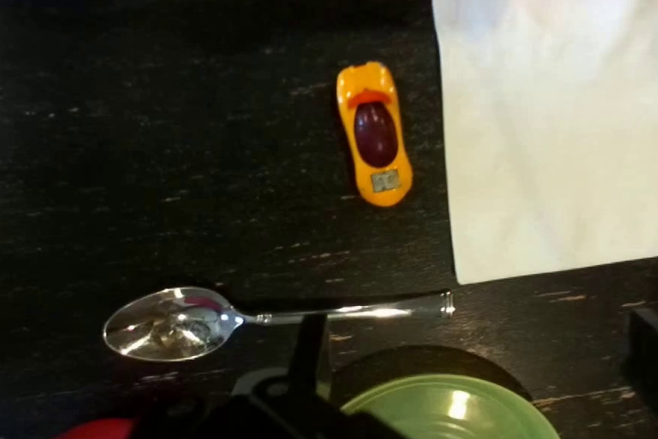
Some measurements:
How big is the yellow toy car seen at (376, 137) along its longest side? 2.9 inches
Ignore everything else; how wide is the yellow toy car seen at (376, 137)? 1.1 inches
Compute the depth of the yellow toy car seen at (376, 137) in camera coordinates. 11.2 inches
